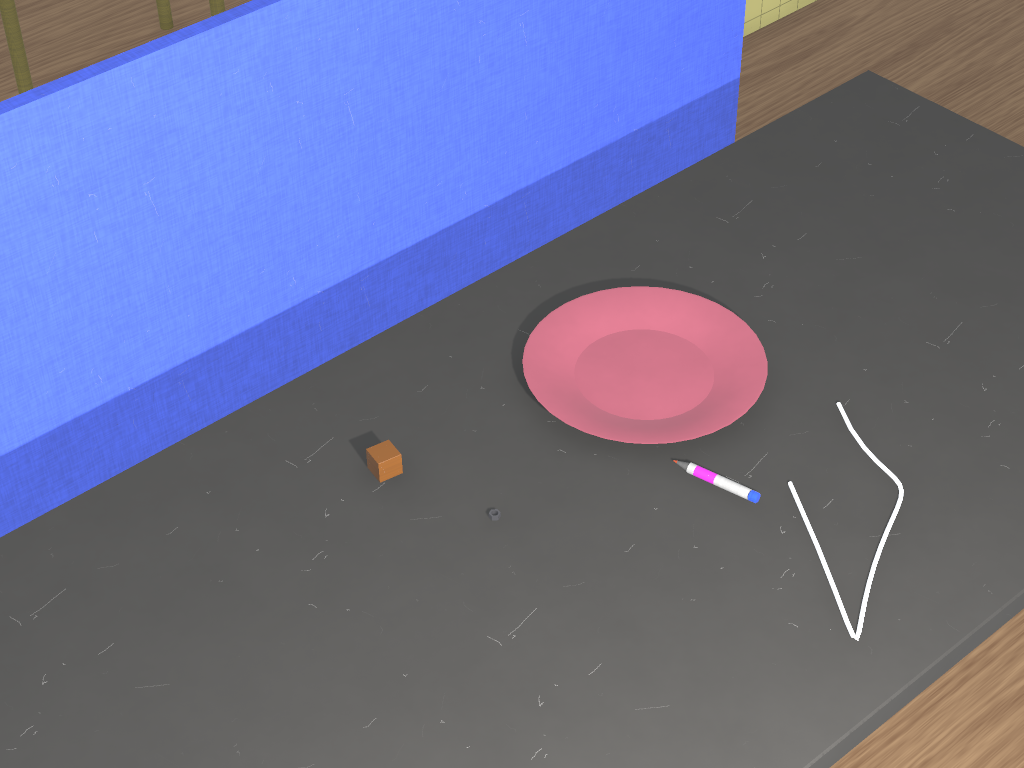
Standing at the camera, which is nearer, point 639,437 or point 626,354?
point 639,437

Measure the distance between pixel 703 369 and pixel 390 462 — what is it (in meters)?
0.339

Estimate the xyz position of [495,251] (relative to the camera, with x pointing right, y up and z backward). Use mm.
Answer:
(-21, 168, -2245)

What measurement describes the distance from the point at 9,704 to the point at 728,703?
594 millimetres

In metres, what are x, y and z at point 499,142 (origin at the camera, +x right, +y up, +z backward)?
(-0.015, 0.292, -2.146)

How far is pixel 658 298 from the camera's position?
1839 millimetres

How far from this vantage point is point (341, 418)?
1.730 metres

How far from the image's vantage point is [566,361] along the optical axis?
1779 mm

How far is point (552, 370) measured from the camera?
1762 mm

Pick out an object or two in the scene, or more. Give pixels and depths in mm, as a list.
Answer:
- block (384,461): 1647 mm
- pen (720,481): 1643 mm

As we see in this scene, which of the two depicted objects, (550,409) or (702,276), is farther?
(702,276)

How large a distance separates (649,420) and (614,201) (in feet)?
2.310

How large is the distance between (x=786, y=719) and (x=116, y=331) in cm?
84.5

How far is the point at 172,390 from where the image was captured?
1982mm

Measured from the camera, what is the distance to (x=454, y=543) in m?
1.600

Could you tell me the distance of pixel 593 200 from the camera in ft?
7.642

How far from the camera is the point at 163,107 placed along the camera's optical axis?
177.7 centimetres

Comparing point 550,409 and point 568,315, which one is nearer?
point 550,409
